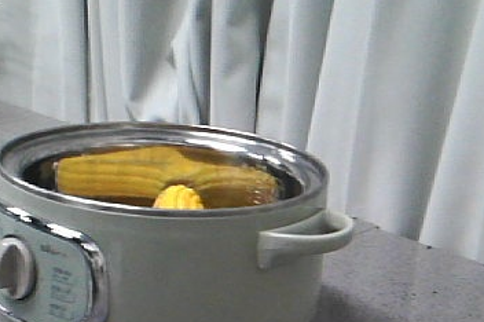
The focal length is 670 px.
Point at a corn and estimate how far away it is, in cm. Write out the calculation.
Pixel: (176, 196)
Endpoints: (157, 196), (198, 196)
Size in pixels = 198 - 157 = 41 px
Physical size ≈ 3.4 cm
Depth = focal length · physical size / size in pixels = 670 · 3.4 / 41 = 55.6 cm
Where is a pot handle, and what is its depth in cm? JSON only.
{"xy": [314, 235], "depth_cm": 43.5}
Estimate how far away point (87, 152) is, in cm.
54.7
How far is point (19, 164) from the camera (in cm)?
47.5
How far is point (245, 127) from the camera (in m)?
0.923
